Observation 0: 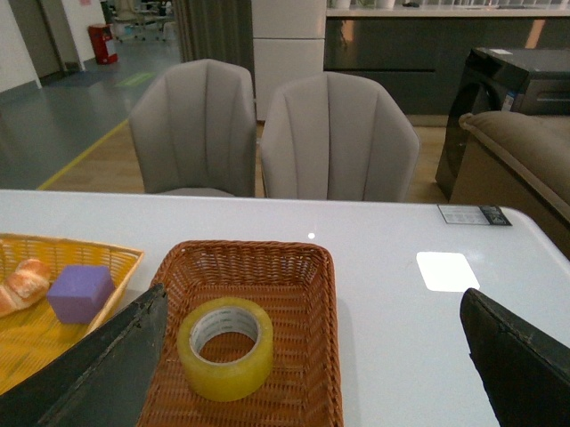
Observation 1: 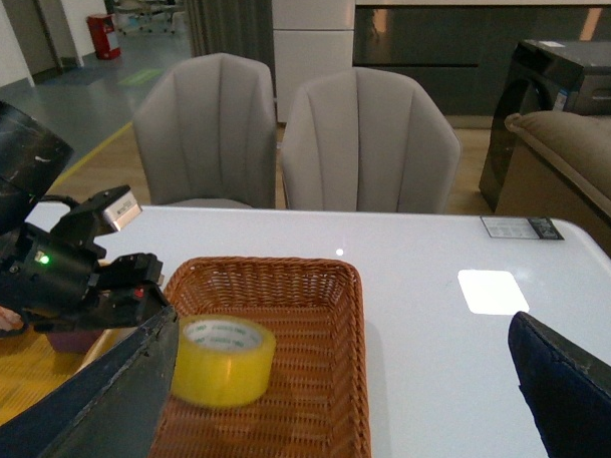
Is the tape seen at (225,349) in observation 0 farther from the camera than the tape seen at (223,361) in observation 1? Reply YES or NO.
YES

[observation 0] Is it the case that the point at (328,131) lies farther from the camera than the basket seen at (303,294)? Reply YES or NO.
YES

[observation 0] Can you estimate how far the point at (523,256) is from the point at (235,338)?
563 millimetres

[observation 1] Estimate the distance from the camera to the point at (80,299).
299 millimetres

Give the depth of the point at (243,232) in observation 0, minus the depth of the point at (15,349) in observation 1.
198 millimetres

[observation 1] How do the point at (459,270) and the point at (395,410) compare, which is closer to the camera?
the point at (395,410)

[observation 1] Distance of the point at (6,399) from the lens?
449 millimetres

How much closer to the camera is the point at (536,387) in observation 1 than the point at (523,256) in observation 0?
584 millimetres

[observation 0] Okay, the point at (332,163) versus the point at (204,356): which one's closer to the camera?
the point at (204,356)

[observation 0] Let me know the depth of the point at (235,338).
478 millimetres

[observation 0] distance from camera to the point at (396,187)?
1130 millimetres

